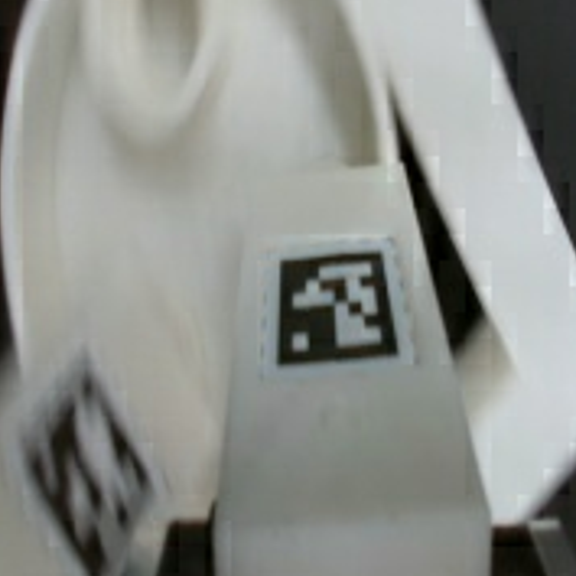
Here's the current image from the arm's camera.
Q: So how far away from us is the surface at (x=21, y=40) in this picture?
1. 4cm
2. 15cm
3. 8cm
4. 31cm
A: 2
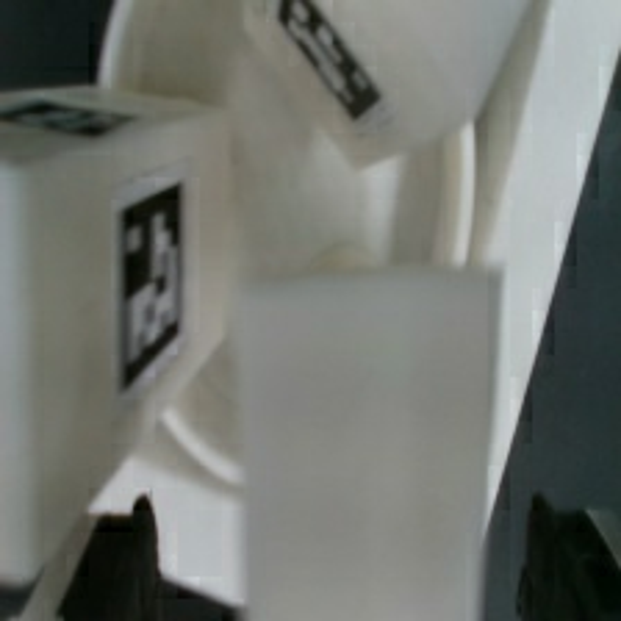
Q: So how far away from us is the surface at (x=489, y=184) in this picture?
1. 12cm
2. 18cm
3. 8cm
A: 1
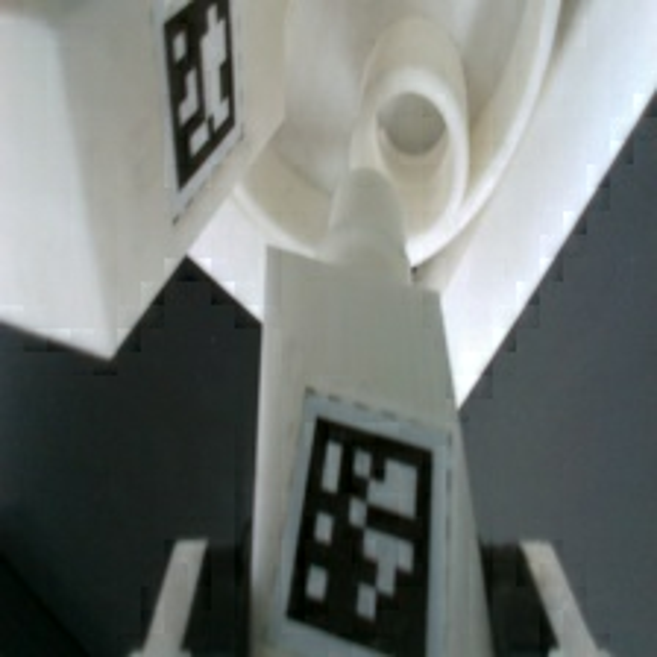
Q: So how far away from us is the surface at (x=145, y=470) in this picture?
1. 25cm
2. 6cm
3. 12cm
A: 1
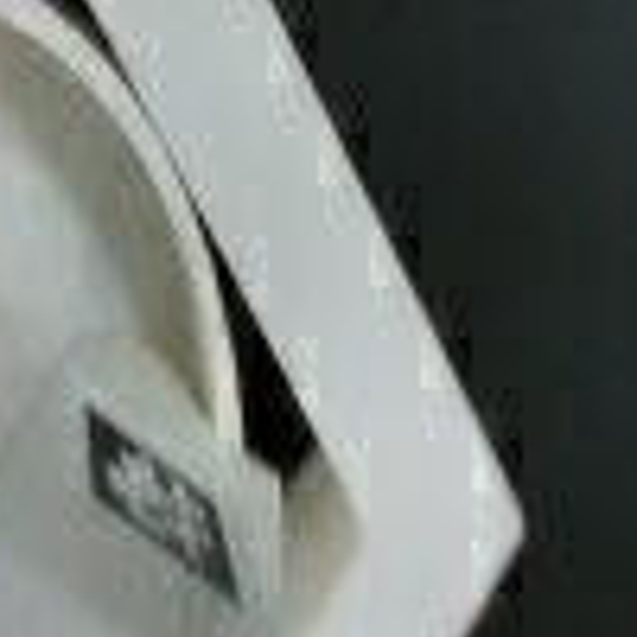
Q: So how far away from us is the surface at (x=538, y=162) in this picture?
1. 43cm
2. 29cm
3. 14cm
4. 20cm
A: 4
